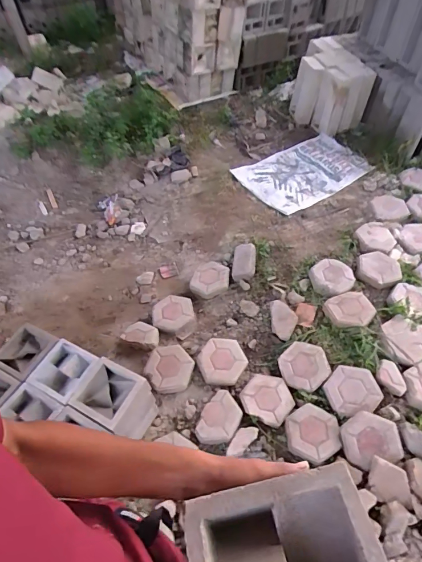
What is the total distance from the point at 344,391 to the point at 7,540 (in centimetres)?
147.3

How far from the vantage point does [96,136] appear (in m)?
2.31

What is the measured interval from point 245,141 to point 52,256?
152.3 cm

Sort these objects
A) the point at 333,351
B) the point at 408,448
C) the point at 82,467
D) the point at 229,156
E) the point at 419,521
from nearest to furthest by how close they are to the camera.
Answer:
1. the point at 82,467
2. the point at 419,521
3. the point at 408,448
4. the point at 333,351
5. the point at 229,156

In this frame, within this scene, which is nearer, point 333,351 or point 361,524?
point 361,524

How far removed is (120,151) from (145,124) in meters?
0.24

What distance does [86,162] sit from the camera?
2.38 meters

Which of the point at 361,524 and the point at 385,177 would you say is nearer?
the point at 361,524

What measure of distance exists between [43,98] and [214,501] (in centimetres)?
271.7

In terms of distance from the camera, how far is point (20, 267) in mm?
2045

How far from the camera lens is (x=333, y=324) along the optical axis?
5.469 feet

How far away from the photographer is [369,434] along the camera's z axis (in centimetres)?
136.0

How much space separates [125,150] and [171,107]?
0.50 m

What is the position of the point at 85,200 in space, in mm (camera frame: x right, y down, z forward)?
(-787, -501, 2313)

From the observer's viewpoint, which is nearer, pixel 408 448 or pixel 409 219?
pixel 408 448

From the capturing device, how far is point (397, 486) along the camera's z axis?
1268 mm

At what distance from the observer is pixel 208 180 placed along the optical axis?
2.34 m

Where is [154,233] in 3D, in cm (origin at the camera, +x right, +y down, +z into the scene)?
(-33.1, -27.7, 217.9)

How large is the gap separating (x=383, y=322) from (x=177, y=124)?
5.799 feet

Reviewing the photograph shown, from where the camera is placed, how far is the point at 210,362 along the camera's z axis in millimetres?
1616

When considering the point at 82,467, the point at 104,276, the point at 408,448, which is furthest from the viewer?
the point at 104,276

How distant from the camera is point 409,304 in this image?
1667 millimetres

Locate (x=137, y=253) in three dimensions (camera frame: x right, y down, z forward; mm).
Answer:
(-420, -157, 2102)
